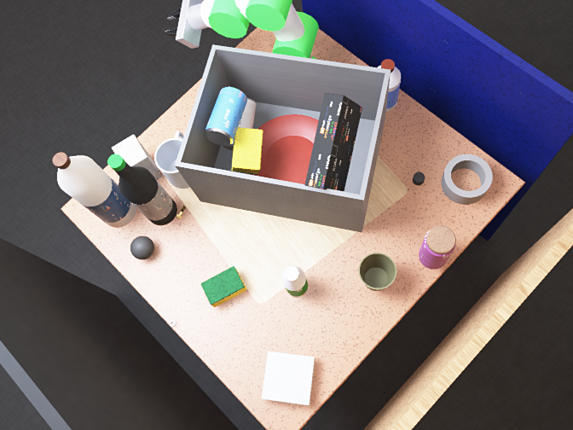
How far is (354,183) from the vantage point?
1392mm

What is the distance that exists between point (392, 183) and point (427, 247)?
23.5cm

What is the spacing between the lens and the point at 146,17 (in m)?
2.434

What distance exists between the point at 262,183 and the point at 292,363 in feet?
1.286

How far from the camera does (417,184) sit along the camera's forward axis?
1.373 metres

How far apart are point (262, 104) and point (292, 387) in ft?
2.304

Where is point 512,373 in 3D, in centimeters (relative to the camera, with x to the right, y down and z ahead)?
(71.3, 49.8, 183.4)

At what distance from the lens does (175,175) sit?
1.358m

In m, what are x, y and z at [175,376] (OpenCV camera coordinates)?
(-0.332, 0.481, 1.729)

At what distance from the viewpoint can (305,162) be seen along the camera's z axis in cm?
141.8

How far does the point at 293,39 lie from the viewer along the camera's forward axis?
1296 mm

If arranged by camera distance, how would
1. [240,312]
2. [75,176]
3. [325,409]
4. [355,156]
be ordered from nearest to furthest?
[75,176] < [240,312] < [355,156] < [325,409]

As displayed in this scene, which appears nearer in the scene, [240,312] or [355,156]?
[240,312]

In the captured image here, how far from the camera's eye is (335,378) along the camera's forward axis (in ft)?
4.120

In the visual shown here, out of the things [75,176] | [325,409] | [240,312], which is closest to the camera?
[75,176]

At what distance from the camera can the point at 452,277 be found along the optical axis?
1950 mm

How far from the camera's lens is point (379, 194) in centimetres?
138.0

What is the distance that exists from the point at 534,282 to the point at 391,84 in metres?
0.607

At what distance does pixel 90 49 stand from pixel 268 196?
1.527 metres

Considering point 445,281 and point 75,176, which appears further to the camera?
point 445,281

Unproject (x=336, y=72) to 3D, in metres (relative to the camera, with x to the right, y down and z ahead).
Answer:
(0.109, -0.313, 1.272)

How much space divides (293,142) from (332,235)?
0.255 m
